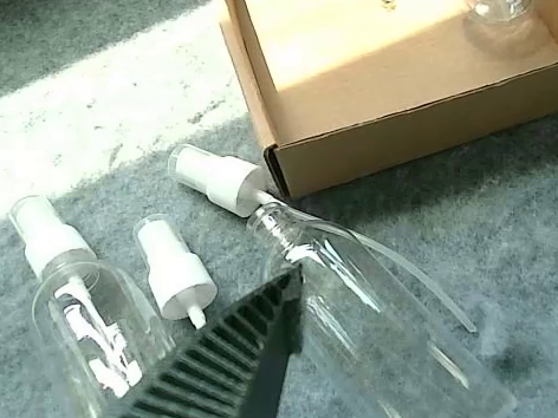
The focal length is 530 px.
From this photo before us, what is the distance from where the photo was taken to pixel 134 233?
0.244 meters

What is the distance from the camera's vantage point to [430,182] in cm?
22.6

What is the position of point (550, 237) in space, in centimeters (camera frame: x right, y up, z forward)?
(10.8, -1.2, 20.5)

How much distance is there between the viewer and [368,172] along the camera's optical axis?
230mm

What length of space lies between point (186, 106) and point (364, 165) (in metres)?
0.101

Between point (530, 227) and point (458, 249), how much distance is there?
0.030 m

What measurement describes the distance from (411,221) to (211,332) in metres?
0.132

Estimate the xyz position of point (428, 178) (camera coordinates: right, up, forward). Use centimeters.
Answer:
(6.5, 1.3, 22.7)

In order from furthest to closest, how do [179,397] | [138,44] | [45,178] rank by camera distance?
1. [138,44]
2. [45,178]
3. [179,397]

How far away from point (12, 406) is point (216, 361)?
0.158 m

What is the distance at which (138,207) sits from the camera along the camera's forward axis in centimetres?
25.0

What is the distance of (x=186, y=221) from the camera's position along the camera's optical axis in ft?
0.794

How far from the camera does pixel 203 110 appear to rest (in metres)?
0.268

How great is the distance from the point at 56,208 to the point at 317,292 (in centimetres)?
13.4

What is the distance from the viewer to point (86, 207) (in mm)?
256

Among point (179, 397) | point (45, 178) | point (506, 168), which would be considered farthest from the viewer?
point (45, 178)

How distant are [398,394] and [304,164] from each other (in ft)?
0.307

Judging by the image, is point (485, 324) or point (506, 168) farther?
point (506, 168)

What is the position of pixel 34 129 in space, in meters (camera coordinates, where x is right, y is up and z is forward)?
(-0.125, 0.041, 0.284)

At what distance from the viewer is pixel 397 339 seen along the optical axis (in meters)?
0.199

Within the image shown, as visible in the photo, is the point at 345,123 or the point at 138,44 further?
the point at 138,44

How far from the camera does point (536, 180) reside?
0.217m

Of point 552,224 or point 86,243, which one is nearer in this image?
point 552,224
